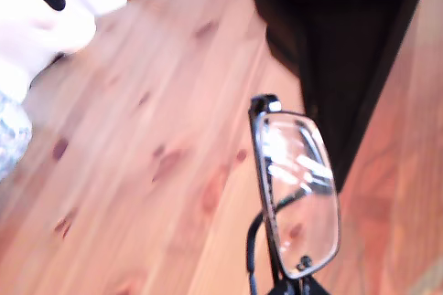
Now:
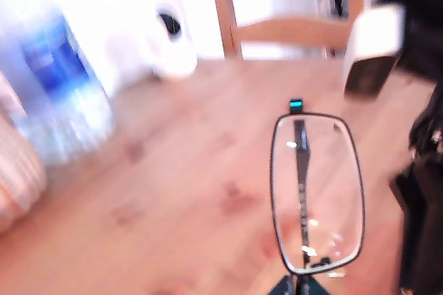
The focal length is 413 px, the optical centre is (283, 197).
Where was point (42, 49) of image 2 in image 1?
out of view
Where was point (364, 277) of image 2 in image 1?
hidden
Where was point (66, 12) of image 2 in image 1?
out of view
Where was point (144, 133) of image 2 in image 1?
[61, 122]
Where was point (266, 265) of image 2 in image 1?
[210, 223]
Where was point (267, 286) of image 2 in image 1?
[216, 247]
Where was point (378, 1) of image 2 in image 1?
out of view
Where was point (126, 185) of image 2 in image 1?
[56, 187]
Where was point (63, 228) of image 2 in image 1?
[7, 256]
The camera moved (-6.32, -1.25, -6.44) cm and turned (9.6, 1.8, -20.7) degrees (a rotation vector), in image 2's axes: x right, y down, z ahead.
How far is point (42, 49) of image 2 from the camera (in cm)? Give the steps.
Same point in image 1: out of view, so can't triangulate
Depth by eye ≈ 52.3 cm
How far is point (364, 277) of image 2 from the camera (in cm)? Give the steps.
Same point in image 1: hidden, so can't triangulate
Depth by eye ≈ 34.0 cm
